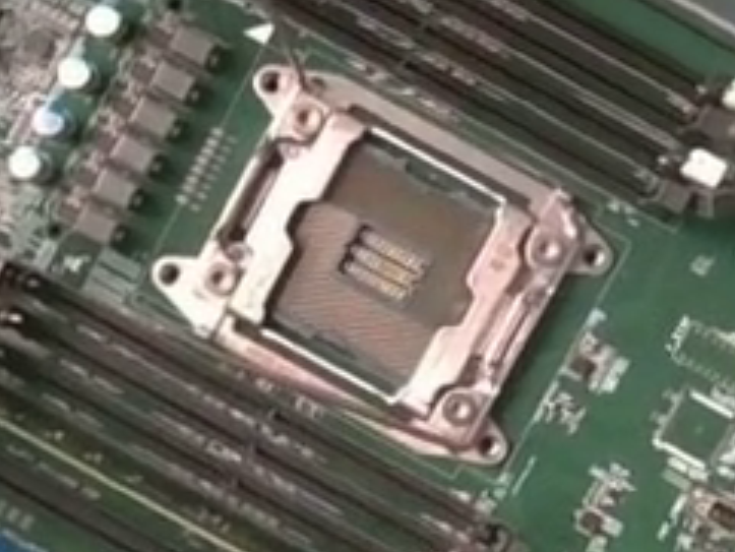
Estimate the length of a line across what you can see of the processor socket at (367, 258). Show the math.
Actual size ≈ 8.5 cm
Endpoints: (235, 189), (527, 342)
Size in the image = √((527 - 235)² + (342 - 189)²) = 330 px
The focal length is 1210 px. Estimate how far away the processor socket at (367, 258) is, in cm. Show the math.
Distance = focal length · actual size / size in the image = 1210 · 8.5 / 330 = 31.2 cm
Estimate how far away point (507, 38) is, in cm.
30.5
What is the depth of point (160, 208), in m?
0.314
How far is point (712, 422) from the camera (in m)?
0.313
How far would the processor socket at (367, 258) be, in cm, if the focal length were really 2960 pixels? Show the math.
Distance = focal length · actual size / size in the image = 2960 · 8.5 / 330 = 76.2 cm
